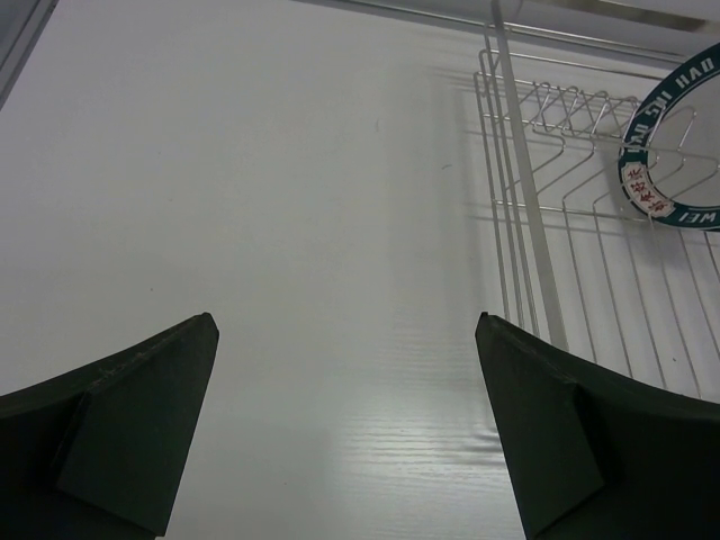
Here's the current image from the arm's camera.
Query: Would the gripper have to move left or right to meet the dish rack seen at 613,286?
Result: Hmm, right.
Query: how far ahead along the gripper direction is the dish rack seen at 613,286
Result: It's 16.9 cm.
